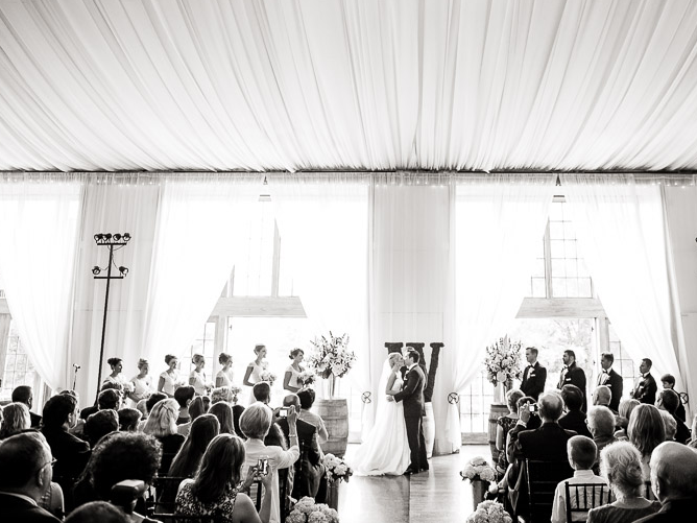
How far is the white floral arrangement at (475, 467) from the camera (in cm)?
411.3
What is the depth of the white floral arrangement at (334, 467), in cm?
431.6
